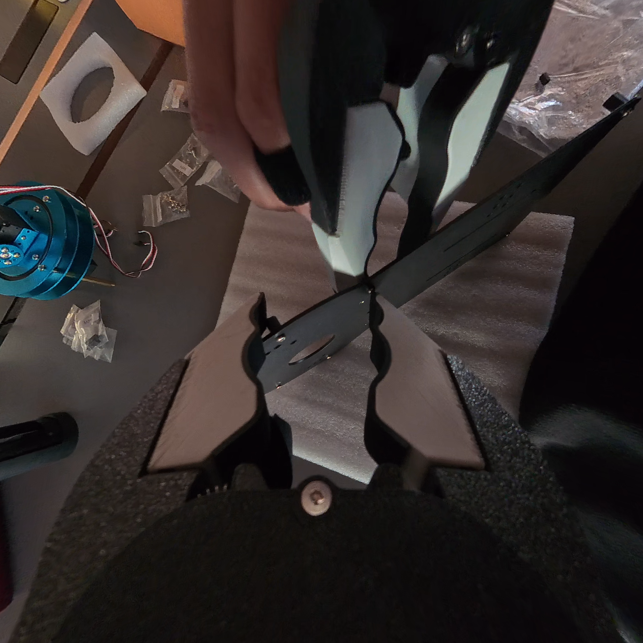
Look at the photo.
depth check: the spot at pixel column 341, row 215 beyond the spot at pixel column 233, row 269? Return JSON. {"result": false}
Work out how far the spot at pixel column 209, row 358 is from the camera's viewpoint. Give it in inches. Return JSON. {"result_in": 3.6}
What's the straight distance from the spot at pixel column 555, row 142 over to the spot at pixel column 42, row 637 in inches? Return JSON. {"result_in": 15.2}
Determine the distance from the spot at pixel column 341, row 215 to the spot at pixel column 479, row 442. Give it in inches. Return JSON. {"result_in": 3.2}
